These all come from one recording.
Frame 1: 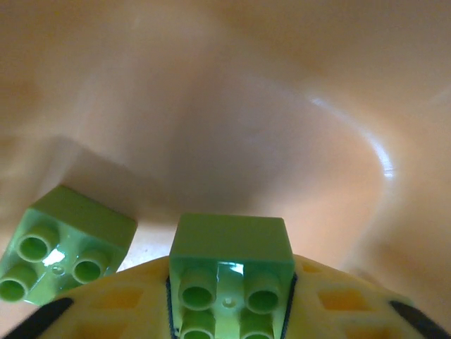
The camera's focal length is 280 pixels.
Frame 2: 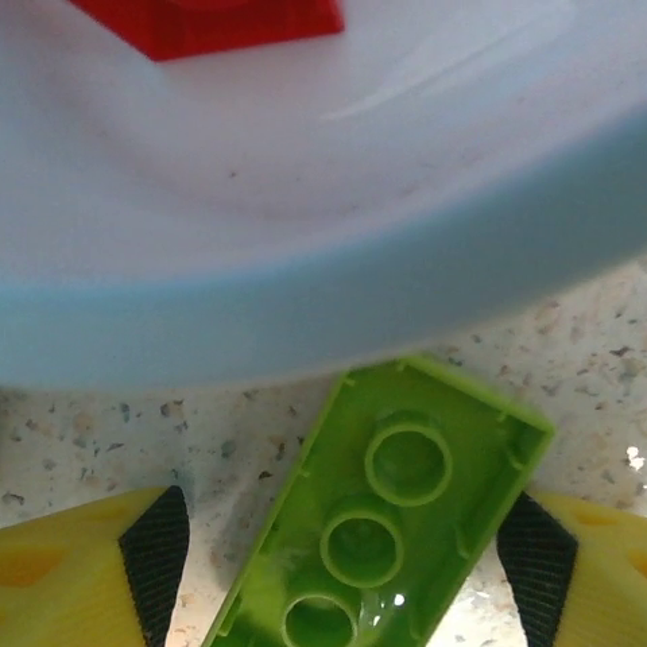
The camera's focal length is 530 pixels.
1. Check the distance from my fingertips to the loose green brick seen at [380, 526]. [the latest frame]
0.9 centimeters
